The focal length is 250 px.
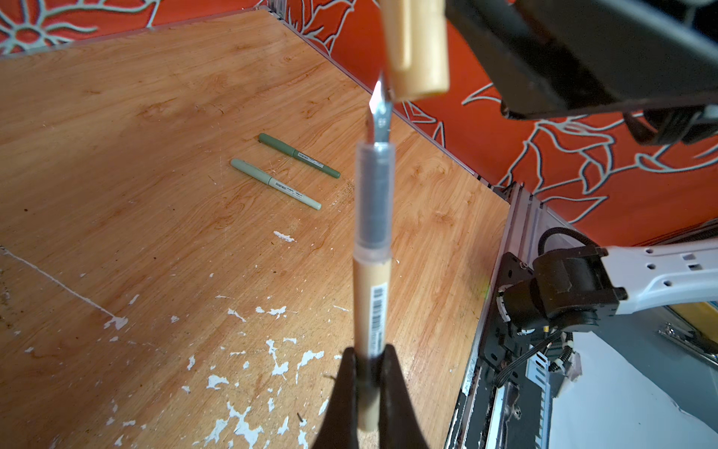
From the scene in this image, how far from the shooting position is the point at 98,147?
1.029ft

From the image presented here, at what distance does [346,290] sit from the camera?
1.090ft

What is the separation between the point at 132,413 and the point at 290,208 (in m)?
0.24

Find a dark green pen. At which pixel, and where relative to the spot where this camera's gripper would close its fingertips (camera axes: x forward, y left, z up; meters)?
(299, 155), offset (0.312, 0.104, 0.141)

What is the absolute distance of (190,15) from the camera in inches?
19.72

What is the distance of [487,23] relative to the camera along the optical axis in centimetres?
6.9

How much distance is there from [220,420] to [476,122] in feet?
2.10

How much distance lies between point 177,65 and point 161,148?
17.3 centimetres

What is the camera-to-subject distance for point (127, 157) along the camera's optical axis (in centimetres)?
31.9

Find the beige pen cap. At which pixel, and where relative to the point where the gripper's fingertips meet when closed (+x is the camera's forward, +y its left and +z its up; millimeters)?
(417, 47), offset (-45, -11, 82)

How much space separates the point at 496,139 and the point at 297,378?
0.58m

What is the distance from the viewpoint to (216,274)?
0.29 m

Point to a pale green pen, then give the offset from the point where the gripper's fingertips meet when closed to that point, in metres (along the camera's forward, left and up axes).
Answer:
[276,183], offset (0.274, 0.129, 0.094)

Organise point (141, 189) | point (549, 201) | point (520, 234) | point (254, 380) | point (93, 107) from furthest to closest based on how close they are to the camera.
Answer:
point (549, 201) → point (520, 234) → point (93, 107) → point (141, 189) → point (254, 380)

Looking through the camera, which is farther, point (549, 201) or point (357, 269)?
point (549, 201)

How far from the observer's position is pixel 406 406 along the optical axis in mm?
66

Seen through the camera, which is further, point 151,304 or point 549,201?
point 549,201

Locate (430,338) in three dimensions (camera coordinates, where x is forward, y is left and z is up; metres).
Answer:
(0.341, -0.089, -0.155)

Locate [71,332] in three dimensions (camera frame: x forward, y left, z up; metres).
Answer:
(0.228, 0.265, -0.099)

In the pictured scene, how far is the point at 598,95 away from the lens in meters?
0.07
